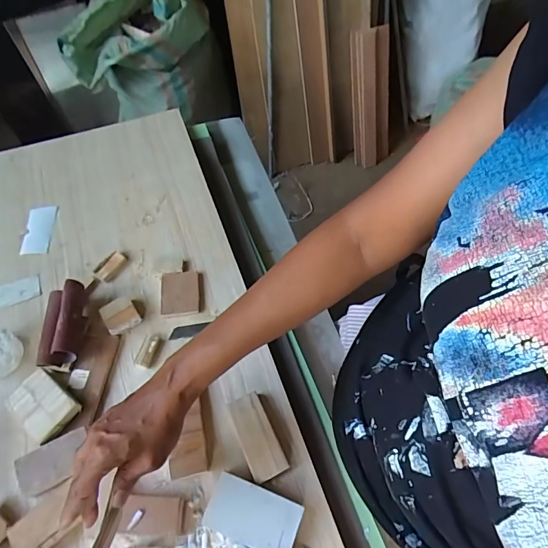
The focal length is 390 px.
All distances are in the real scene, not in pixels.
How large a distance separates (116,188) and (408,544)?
0.611 meters

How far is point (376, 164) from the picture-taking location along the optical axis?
172.7cm

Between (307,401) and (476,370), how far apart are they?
1.123ft

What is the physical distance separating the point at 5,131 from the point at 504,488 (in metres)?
2.242

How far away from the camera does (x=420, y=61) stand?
69.21 inches

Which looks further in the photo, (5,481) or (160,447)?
(5,481)

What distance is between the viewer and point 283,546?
380mm

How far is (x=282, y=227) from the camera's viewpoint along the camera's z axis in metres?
0.671

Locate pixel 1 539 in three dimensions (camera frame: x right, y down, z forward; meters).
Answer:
(-0.271, 0.264, 0.393)

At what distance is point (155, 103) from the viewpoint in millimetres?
1373

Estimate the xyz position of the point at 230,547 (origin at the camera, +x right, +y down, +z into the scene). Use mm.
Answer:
(-43, 273, 394)

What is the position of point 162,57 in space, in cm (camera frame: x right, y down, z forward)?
(-33.9, -65.6, 119.5)

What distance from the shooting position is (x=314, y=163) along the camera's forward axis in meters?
1.696

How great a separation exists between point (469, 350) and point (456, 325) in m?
0.014

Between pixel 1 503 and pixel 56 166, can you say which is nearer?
pixel 1 503

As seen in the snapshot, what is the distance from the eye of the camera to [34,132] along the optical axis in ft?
6.075

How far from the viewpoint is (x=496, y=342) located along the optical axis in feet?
0.625

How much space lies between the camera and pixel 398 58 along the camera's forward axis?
181.2 centimetres

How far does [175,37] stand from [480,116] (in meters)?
1.178

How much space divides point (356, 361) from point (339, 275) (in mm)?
98

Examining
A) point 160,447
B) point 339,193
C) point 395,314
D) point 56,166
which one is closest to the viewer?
point 160,447

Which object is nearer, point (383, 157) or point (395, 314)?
point (395, 314)

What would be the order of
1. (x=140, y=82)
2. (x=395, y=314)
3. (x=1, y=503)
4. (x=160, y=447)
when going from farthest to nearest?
(x=140, y=82) → (x=1, y=503) → (x=395, y=314) → (x=160, y=447)
